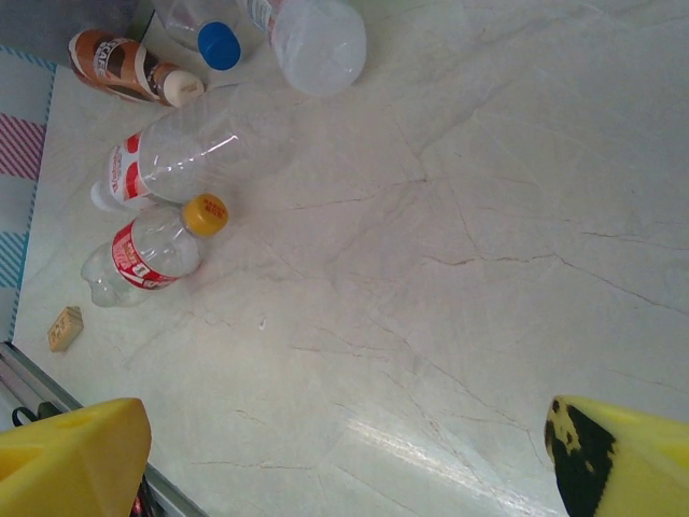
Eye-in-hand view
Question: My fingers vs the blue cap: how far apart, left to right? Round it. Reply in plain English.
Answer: The arm's lateral step to align the jaws with the blue cap is 10 centimetres to the left.

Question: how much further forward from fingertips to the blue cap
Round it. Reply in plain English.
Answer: The forward offset of the blue cap from the gripper's fingertips along the gripper's axis is 30 centimetres.

